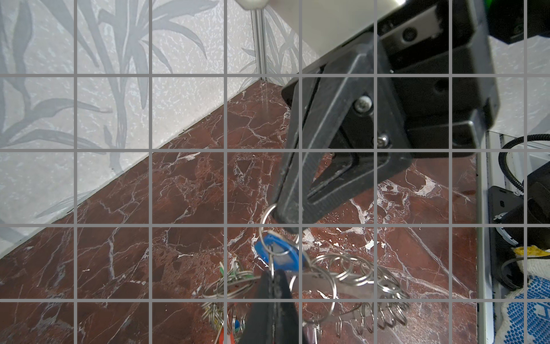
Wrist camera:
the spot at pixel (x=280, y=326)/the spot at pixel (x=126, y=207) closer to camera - the spot at pixel (x=280, y=326)
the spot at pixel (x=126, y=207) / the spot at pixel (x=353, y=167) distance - 478 millimetres
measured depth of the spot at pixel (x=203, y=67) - 605 millimetres
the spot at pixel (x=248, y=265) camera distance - 329 millimetres
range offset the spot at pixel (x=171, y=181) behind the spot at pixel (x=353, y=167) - 343 millimetres
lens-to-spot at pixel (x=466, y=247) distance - 334 millimetres
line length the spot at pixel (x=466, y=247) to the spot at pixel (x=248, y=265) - 379 millimetres
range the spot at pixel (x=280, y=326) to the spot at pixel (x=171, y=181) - 464 millimetres
